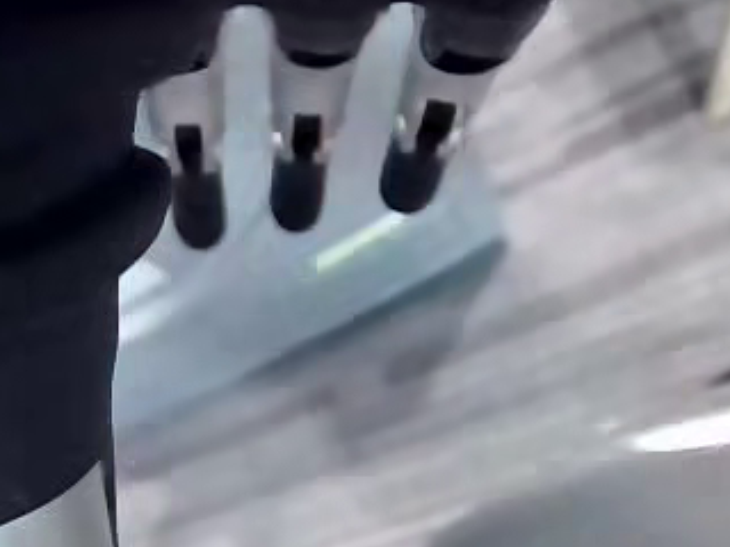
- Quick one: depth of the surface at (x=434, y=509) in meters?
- 0.619 m
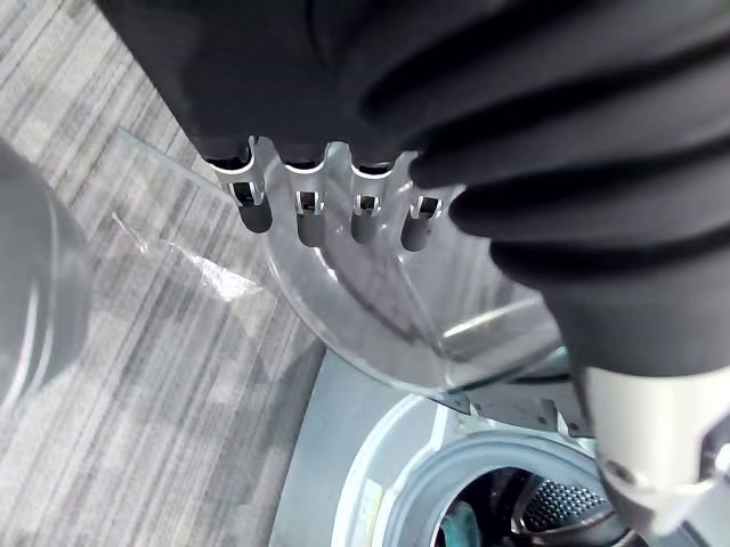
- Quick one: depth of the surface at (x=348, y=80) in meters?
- 0.064 m
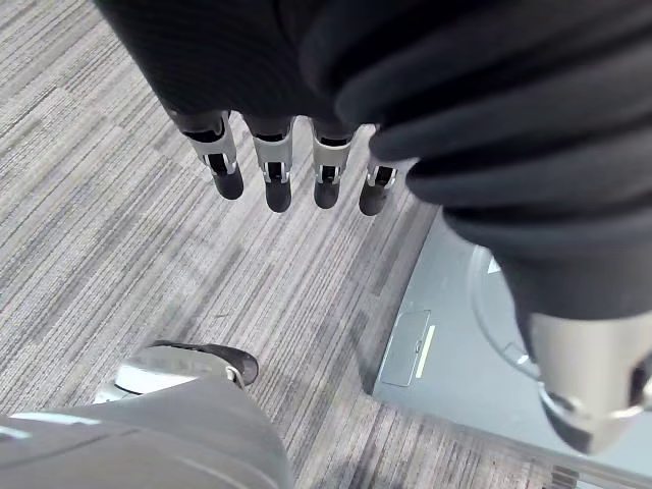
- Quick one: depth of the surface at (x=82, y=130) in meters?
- 0.559 m
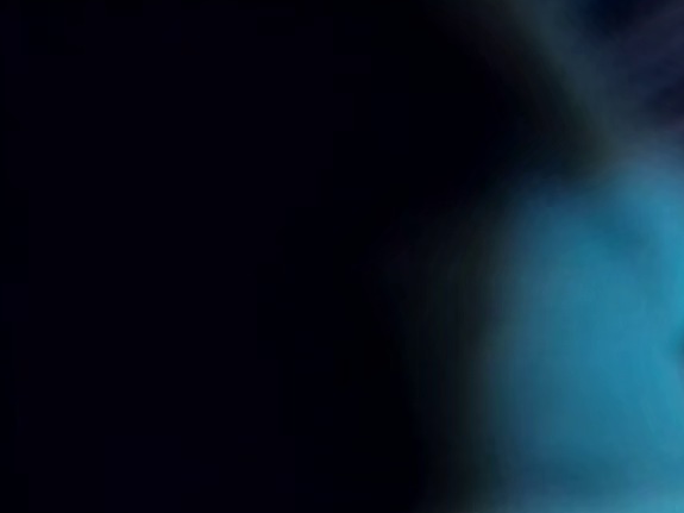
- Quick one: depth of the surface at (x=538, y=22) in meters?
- 0.048 m
